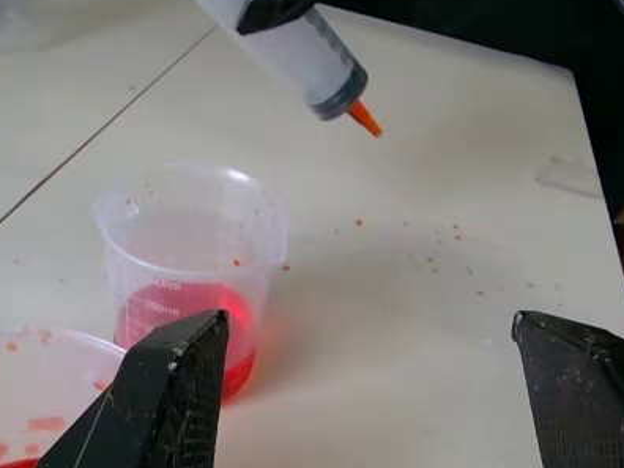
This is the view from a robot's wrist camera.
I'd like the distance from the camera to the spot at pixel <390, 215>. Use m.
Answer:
0.429 m.
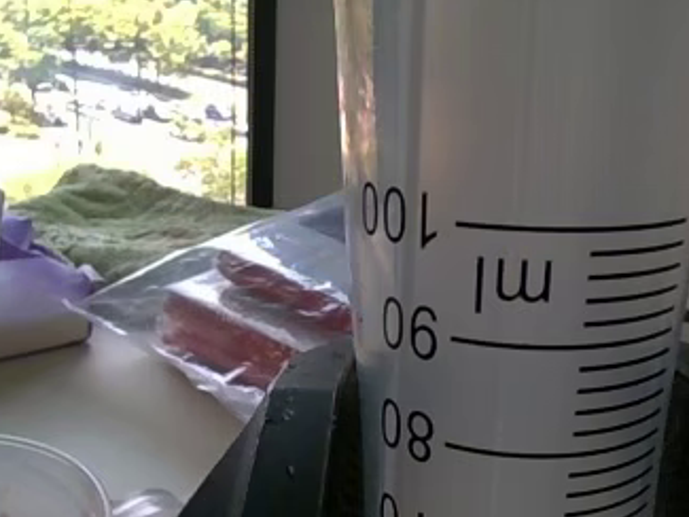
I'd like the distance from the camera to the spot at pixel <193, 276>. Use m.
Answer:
0.484 m.
